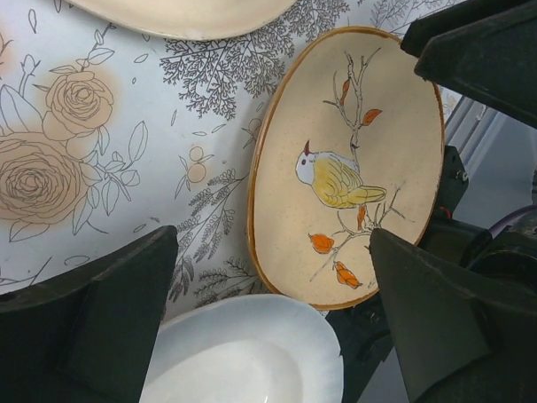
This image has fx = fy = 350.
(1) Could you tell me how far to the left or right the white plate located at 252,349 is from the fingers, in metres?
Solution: Left 0.014 m
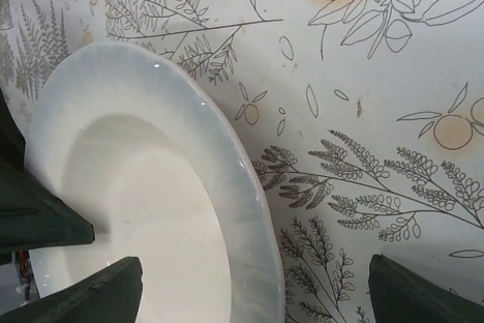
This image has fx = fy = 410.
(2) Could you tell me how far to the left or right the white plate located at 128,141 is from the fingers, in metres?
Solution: Left 0.070 m
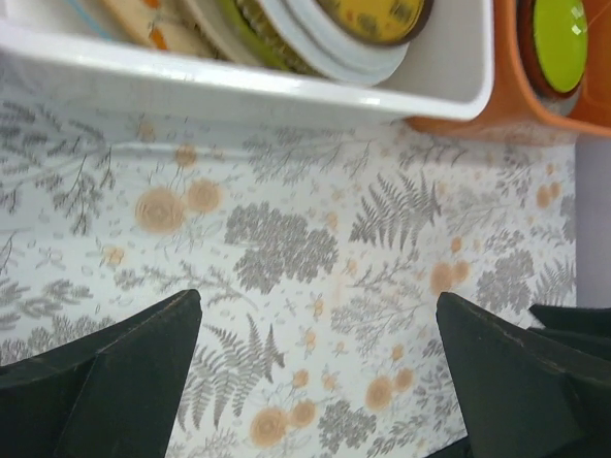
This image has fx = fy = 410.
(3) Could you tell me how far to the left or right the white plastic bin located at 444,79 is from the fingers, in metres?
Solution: Right 0.104 m
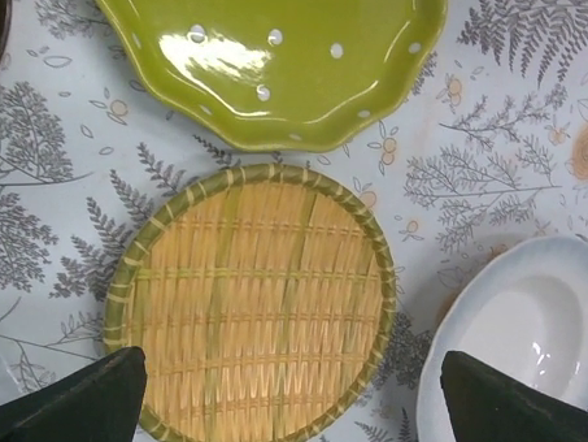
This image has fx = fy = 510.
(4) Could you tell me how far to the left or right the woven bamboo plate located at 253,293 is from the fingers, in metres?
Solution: Left 0.025 m
